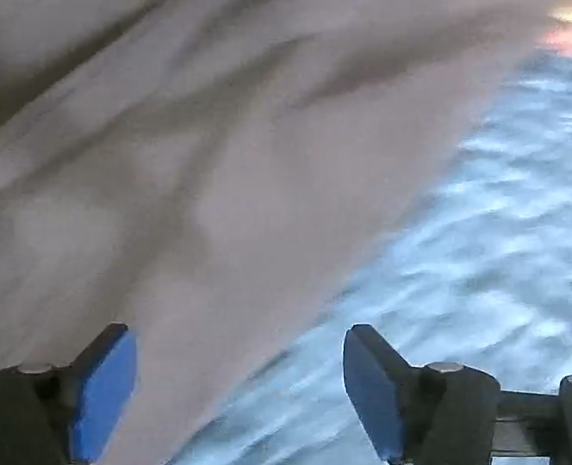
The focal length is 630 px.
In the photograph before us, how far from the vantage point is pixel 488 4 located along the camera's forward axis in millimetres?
280

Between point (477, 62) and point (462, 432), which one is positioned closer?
point (462, 432)

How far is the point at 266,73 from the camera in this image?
0.25 m

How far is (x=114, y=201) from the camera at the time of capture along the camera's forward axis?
21.6 cm

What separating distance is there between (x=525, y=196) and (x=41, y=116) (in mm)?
199

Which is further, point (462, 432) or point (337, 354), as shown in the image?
point (337, 354)

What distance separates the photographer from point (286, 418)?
0.652 feet

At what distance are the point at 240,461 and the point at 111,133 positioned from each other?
128 mm

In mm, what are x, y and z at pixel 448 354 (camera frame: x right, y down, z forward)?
(57, 43, 215)

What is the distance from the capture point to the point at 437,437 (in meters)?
0.07

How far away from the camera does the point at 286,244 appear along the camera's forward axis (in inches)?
8.56

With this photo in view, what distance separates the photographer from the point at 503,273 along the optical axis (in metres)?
0.23

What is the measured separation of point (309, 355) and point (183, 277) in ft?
0.16

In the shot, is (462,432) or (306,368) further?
(306,368)

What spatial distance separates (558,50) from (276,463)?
0.825 feet

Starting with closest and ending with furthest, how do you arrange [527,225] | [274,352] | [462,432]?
[462,432] → [274,352] → [527,225]

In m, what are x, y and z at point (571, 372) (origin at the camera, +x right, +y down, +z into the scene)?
(0.106, 0.053, 0.216)

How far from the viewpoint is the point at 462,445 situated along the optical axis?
0.07 metres

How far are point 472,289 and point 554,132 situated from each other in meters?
0.10

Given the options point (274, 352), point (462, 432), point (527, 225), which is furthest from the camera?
point (527, 225)

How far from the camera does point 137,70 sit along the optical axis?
0.818 feet

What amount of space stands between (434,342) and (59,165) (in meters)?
0.15

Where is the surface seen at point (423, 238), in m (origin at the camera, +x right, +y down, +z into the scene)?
(0.052, 0.003, 0.238)
